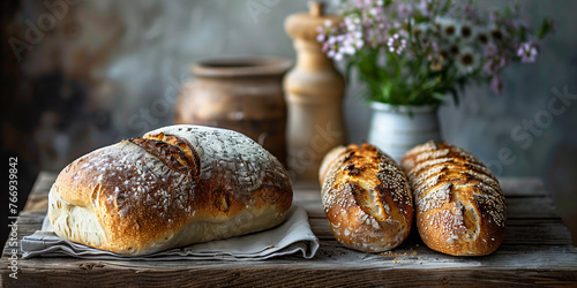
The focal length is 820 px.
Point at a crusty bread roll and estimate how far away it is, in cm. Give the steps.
Pixel: (169, 190)
Endpoints: (49, 206), (289, 179)
Span in the image = √((289 − 49)² + (206 − 179)²) = 242 px
Real span ≈ 24.2 cm
Distance from the camera = focal length × real span / span in the image = 820 × 24.2 / 242 = 82.0 cm
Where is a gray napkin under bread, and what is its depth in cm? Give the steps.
Pixel: (208, 250)
Endpoints: (23, 250), (316, 241)
Span in the image = √((316 − 23)² + (250 − 241)²) = 293 px
Real span ≈ 29.8 cm
Distance from the camera = focal length × real span / span in the image = 820 × 29.8 / 293 = 83.4 cm
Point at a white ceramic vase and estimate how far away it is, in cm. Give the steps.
Pixel: (402, 128)
Endpoints: (368, 131), (437, 123)
Span in the image = √((437 − 368)² + (131 − 123)²) = 69 px
Real span ≈ 8.9 cm
Distance from the camera = focal length × real span / span in the image = 820 × 8.9 / 69 = 105.8 cm
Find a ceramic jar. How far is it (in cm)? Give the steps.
Pixel: (238, 99)
Endpoints: (185, 84), (285, 112)
Span in the image = √((285 − 185)² + (112 − 84)²) = 104 px
Real span ≈ 14.0 cm
Distance from the camera = focal length × real span / span in the image = 820 × 14.0 / 104 = 110.4 cm
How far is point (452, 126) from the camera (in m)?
1.28
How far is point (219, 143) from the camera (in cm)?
85.7
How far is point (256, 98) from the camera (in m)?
1.09
